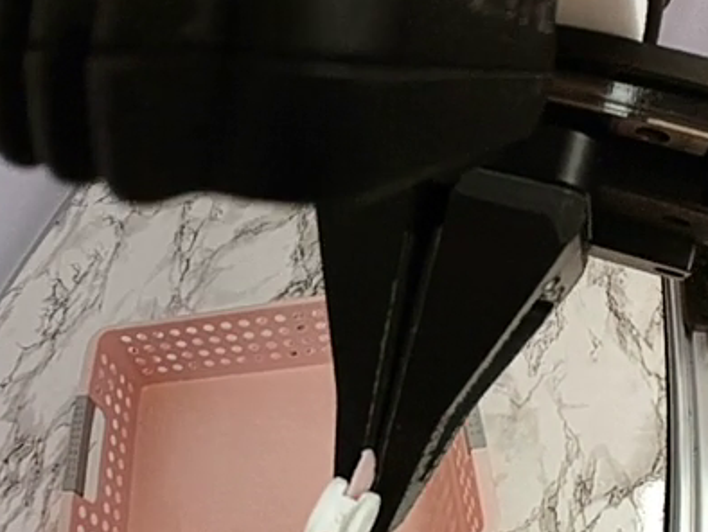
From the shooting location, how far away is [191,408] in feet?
1.663

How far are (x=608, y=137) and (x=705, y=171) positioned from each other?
1.9 cm

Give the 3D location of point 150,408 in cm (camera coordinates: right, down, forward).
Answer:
(-18.2, 12.6, 51.1)

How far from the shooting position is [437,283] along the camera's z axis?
9.6 cm

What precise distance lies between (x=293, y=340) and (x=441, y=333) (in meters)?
0.408

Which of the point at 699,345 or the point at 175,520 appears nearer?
the point at 175,520

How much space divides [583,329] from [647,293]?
0.080 m

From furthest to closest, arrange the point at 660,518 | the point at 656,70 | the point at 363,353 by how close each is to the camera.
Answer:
the point at 660,518, the point at 363,353, the point at 656,70

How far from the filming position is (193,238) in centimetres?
65.3

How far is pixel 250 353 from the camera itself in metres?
0.504

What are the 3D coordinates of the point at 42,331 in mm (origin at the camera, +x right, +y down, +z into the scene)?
(-334, 69, 591)

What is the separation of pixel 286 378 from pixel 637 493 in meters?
0.303

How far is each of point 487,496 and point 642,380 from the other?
0.209m

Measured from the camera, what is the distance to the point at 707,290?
498 millimetres

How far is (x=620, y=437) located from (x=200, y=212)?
0.496 m

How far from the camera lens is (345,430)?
0.111 metres

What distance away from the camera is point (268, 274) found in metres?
0.604

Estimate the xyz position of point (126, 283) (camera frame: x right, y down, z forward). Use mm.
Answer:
(-244, 18, 621)

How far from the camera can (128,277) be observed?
2.053 feet

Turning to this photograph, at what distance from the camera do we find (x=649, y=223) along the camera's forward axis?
0.116 meters

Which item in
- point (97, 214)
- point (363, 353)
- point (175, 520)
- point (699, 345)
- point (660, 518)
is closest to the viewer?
point (363, 353)

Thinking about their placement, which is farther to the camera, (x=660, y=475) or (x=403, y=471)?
(x=660, y=475)
